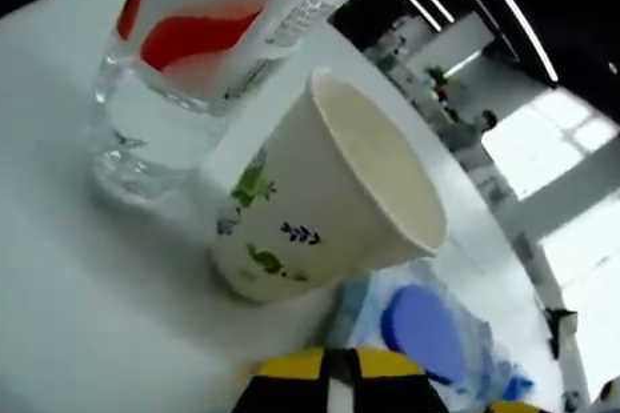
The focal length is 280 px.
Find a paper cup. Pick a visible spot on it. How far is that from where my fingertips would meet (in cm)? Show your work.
Where the fingertips would meet: pixel (336, 334), depth ≈ 12.4 cm
Paper cup: pixel (326, 192), depth ≈ 6.9 cm
Ahead = object depth - fingertip depth = 6.9 - 12.4 = -5.5 cm
Right of the fingertips ≈ -0.1 cm
Down from the fingertips ≈ -5.8 cm
Straight-line distance = √(ahead² + right² + down²) = √((-5.5)² + (-0.1)² + (-5.8)²) = 8.0 cm
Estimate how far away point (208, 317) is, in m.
0.10
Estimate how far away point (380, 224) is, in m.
0.07
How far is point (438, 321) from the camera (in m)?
0.21
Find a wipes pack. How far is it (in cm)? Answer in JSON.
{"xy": [428, 332], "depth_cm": 19.0}
